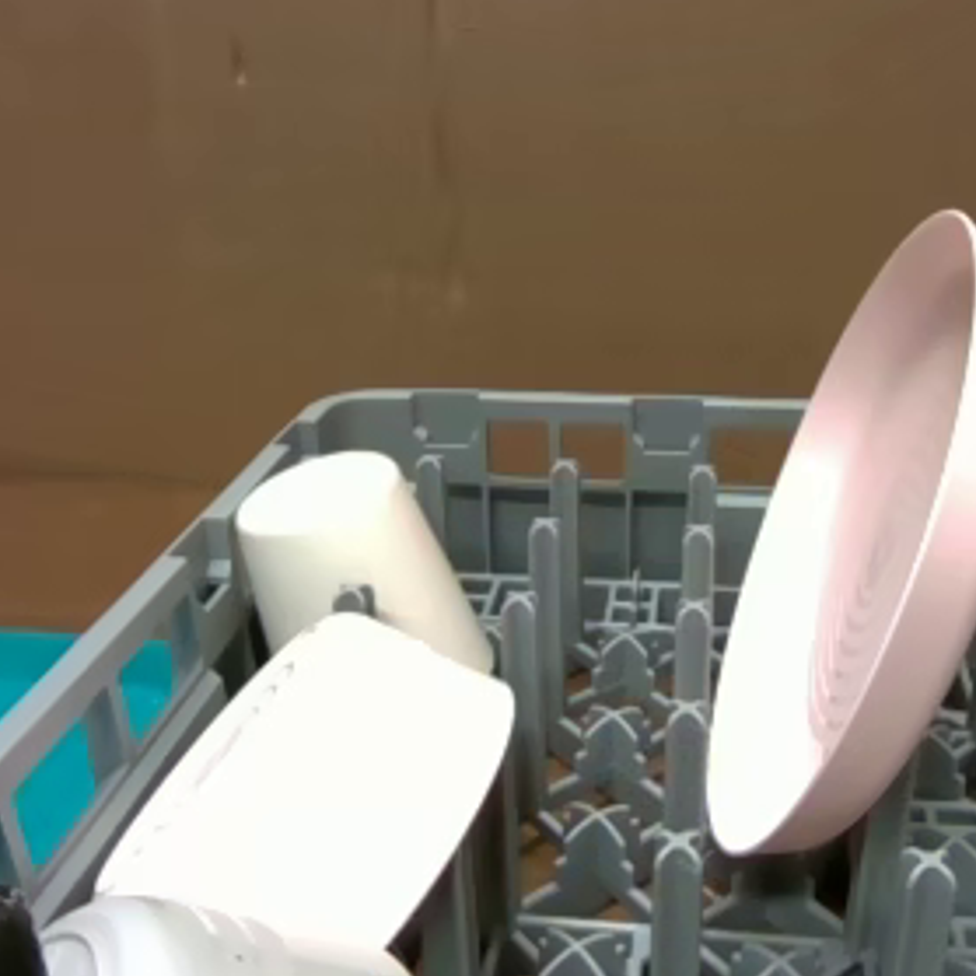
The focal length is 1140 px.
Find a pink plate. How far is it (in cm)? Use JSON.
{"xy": [907, 460], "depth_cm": 34.2}
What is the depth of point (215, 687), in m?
0.37
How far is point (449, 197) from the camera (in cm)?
57.9
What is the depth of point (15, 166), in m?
0.61
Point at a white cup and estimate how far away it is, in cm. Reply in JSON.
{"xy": [330, 522], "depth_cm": 36.6}
